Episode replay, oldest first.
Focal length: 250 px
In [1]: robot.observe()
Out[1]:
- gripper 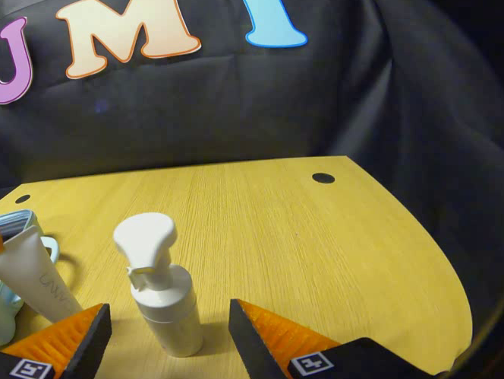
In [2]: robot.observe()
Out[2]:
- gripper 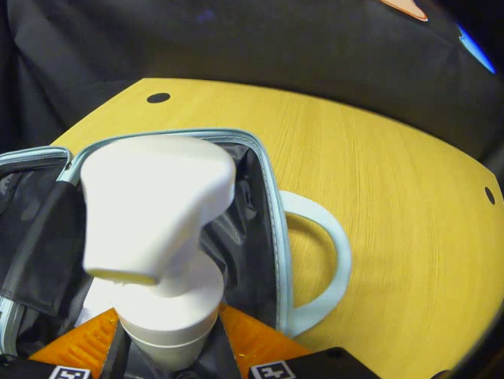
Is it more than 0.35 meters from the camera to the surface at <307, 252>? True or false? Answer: false
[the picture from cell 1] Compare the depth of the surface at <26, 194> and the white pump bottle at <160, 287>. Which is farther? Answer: The surface at <26, 194>, by depth.
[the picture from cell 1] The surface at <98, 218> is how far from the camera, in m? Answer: I'd estimate 0.442 meters.
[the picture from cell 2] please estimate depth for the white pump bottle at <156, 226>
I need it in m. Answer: About 0.053 meters from the camera.
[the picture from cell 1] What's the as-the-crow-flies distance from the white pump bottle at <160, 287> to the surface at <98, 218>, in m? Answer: approx 0.407 meters
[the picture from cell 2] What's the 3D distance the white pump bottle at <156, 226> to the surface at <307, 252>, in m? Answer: It comes to 0.251 meters.
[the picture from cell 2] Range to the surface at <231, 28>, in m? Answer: Roughly 0.453 meters from the viewpoint.
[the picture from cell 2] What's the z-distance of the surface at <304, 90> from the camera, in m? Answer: It's 0.559 meters away.
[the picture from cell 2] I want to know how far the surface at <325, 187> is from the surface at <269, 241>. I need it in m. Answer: I get 0.184 meters.
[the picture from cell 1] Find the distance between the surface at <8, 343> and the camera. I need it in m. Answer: The surface at <8, 343> sits about 0.128 meters away.
